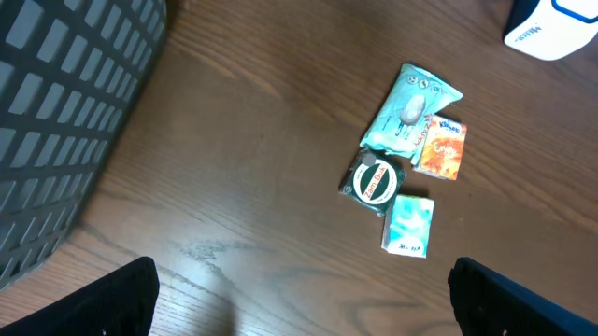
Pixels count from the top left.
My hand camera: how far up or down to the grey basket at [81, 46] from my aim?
up by 5.7 centimeters
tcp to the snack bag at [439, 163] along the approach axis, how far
about 27.5 centimeters
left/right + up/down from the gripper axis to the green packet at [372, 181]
right by 8.8 centimeters, down by 10.8 centimeters
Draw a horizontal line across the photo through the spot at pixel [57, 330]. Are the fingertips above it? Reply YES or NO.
YES
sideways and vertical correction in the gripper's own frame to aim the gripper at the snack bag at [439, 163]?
right by 17.4 centimeters, down by 9.0 centimeters
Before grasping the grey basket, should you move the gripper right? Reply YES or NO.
NO
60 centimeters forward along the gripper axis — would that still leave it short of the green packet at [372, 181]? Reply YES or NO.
NO
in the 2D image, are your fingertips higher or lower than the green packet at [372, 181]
lower
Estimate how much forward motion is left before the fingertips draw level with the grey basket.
about 15.8 centimeters
